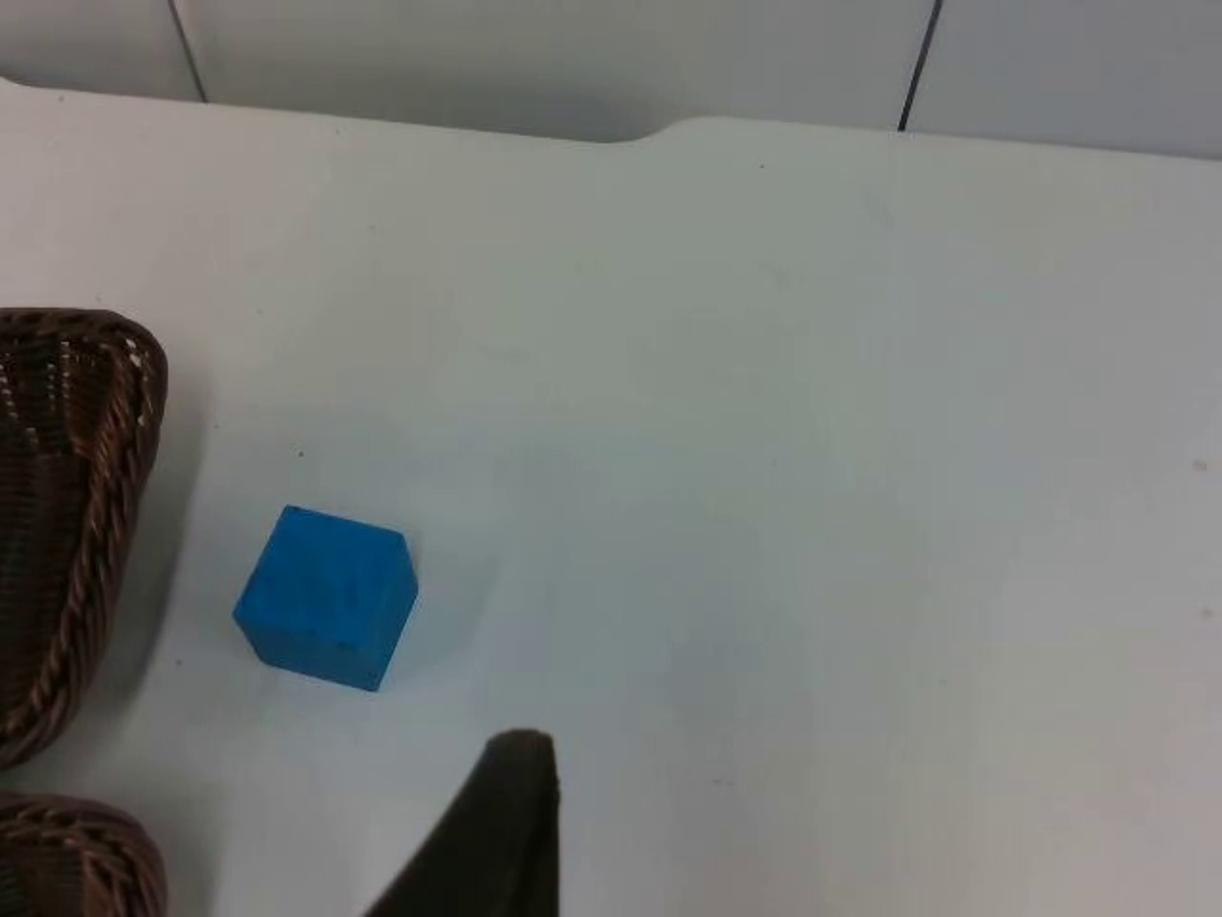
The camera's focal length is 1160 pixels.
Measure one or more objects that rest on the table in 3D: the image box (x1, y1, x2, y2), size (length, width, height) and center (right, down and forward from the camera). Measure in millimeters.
1. blue cube: [233, 506, 418, 692]; [52, 50, 49]; [-107, 59, 455] mm

